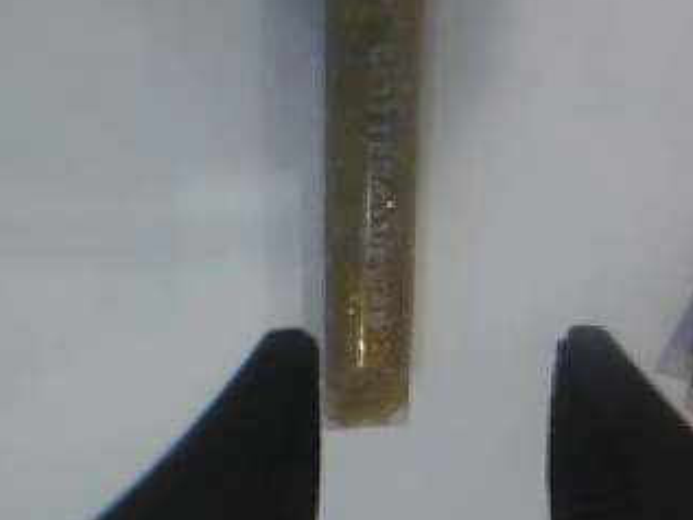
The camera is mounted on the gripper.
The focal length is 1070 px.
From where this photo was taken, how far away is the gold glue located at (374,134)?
6.0in.
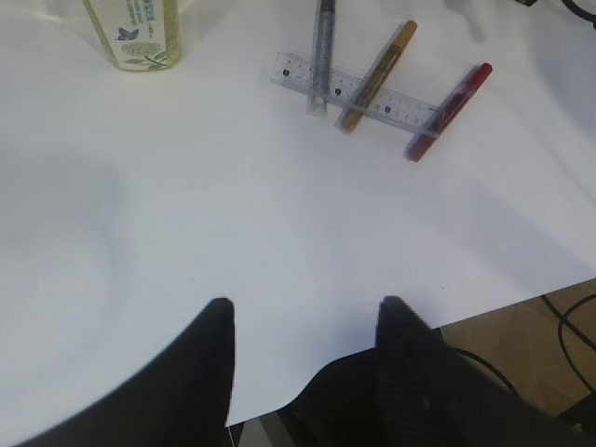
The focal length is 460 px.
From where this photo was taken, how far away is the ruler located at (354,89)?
16.7in.
